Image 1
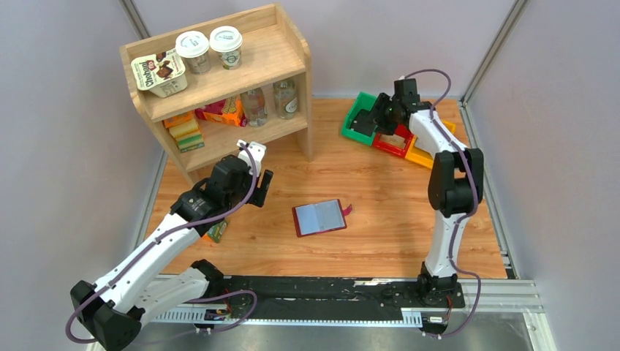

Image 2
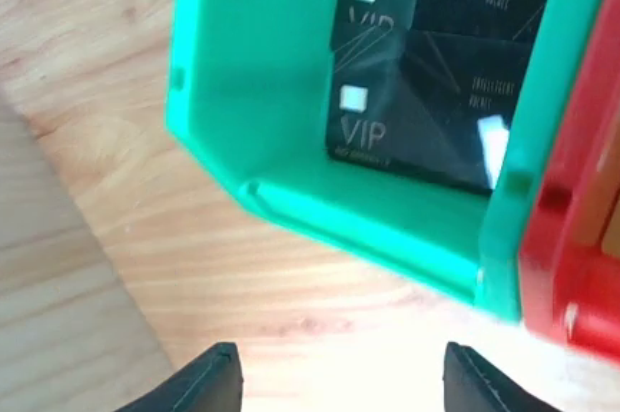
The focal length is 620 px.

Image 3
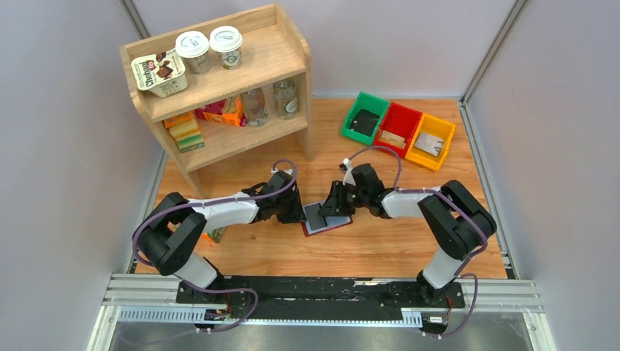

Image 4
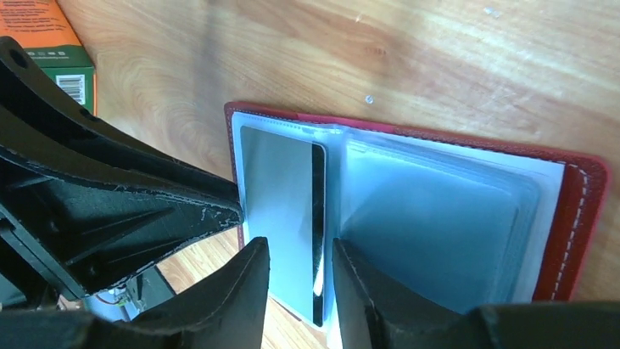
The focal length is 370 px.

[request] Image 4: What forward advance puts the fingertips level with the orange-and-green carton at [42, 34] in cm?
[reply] 24.2
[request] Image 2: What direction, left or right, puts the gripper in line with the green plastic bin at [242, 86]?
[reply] left
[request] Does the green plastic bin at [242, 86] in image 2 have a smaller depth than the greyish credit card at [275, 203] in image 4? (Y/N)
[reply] N
